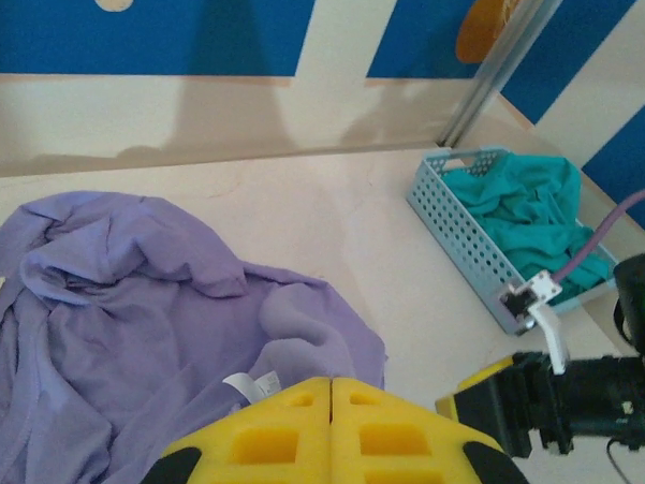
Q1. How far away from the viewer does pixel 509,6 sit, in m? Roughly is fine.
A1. 0.67 m.

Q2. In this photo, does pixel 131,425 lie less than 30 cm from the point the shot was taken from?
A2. No.

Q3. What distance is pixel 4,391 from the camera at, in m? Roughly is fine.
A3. 0.36 m.

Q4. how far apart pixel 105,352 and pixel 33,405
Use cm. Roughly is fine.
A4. 7 cm.

